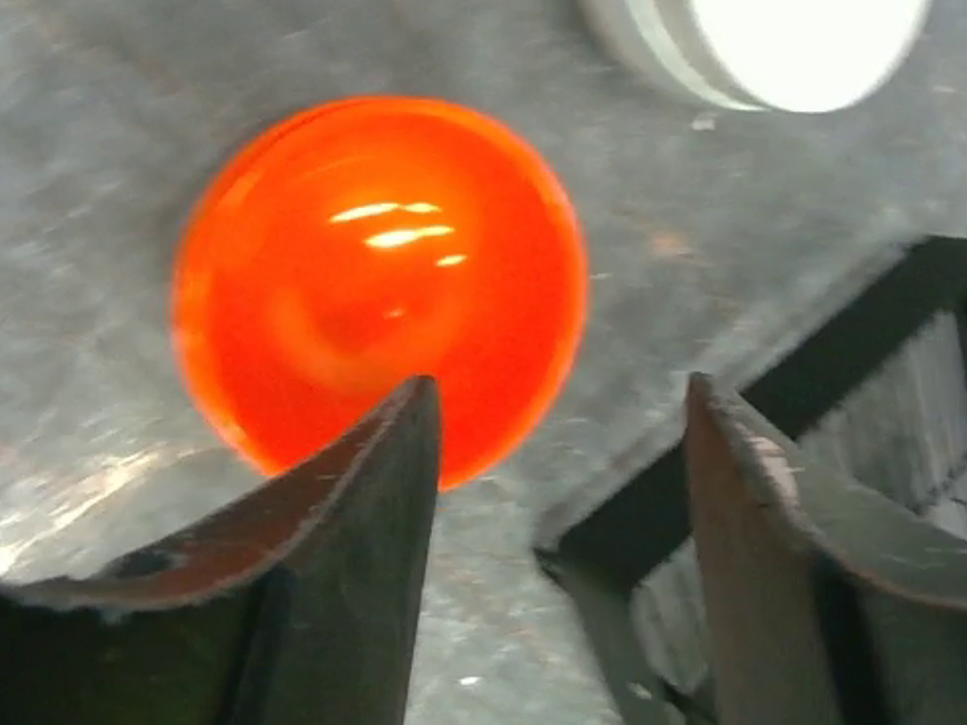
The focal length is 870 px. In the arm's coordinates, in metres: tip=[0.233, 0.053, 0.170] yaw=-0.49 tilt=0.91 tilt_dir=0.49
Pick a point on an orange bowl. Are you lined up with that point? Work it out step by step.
Orange bowl: pixel (384, 262)
Going straight down, the gripper lands at: (301, 292)
Gap right in the image ~ 0.026 m
Gap up in the image ~ 0.007 m
Image right, in the arm's axes = (cos(yaw), sin(yaw)) = (cos(-0.49), sin(-0.49)) = (0.882, -0.471)
Image up, in the arm's axes = (-sin(yaw), cos(yaw)) = (0.471, 0.882)
Move = gap right * image right + gap up * image up = 0.026 * (0.882, -0.471) + 0.007 * (0.471, 0.882) = (0.026, -0.006) m
Target = tip + move = (0.233, 0.053) + (0.026, -0.006) = (0.259, 0.047) m
Distance to move = sqrt(0.026**2 + (-0.006)**2) = 0.027 m
Lined up (within 0.02 m)? 0.027 >= 0.02, so no
